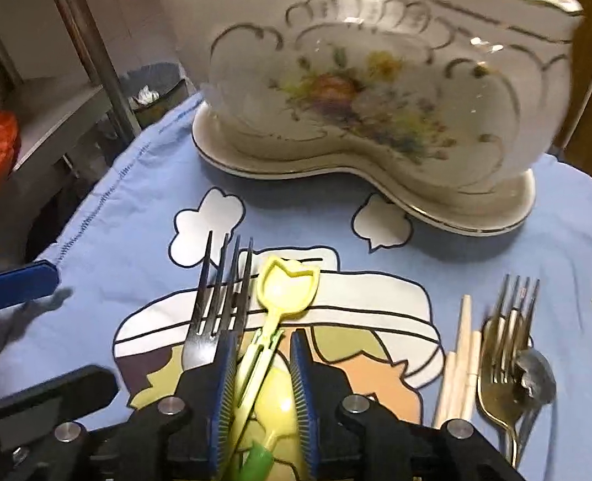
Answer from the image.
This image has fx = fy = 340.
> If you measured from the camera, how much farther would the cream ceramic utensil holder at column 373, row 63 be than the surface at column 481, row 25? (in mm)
Roughly 28 millimeters.
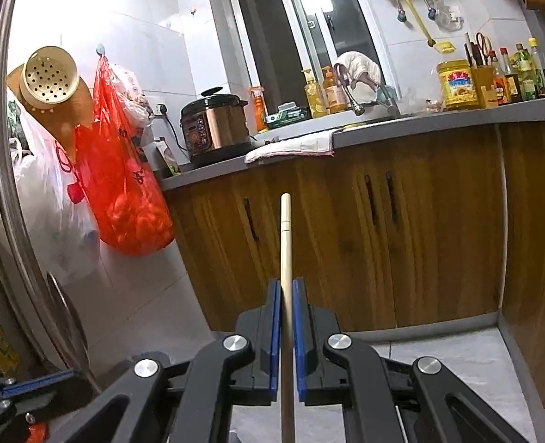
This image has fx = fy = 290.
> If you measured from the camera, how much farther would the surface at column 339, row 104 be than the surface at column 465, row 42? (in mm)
Roughly 454 millimeters.
